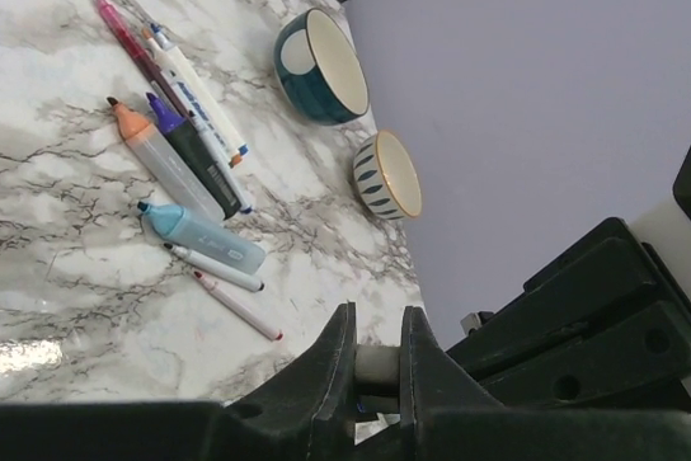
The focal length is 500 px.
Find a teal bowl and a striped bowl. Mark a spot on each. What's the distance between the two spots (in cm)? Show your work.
Teal bowl: pixel (301, 74), depth ≈ 46.7 cm
Striped bowl: pixel (377, 182), depth ≈ 56.2 cm
Offset across the image ≈ 11.0 cm
Depth offset = 56.2 − 46.7 = 9.5 cm
Total distance = √(offset across the image² + depth offset²) = √(11.0² + 9.5²) = 14.5 cm
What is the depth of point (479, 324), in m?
0.238
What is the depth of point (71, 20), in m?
0.306
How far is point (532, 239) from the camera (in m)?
0.684
